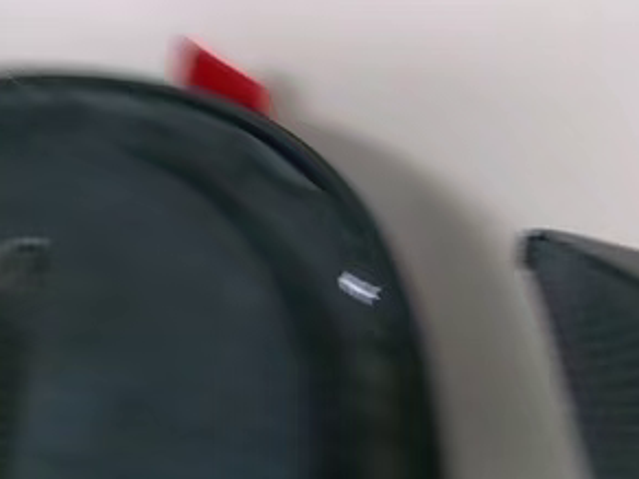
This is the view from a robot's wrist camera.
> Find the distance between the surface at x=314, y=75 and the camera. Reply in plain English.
The range from the camera to the surface at x=314, y=75 is 193 mm.
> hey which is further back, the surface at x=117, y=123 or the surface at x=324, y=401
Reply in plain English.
For the surface at x=117, y=123 versus the surface at x=324, y=401, the deeper object is the surface at x=117, y=123.
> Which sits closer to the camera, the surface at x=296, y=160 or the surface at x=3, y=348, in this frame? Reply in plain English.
Of the surface at x=3, y=348 and the surface at x=296, y=160, the one nearer the lens is the surface at x=3, y=348.
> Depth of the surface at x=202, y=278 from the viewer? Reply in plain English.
From the lens, the surface at x=202, y=278 is about 147 mm away.
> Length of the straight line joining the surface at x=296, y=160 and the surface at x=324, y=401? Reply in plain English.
From the surface at x=296, y=160 to the surface at x=324, y=401 it is 44 mm.
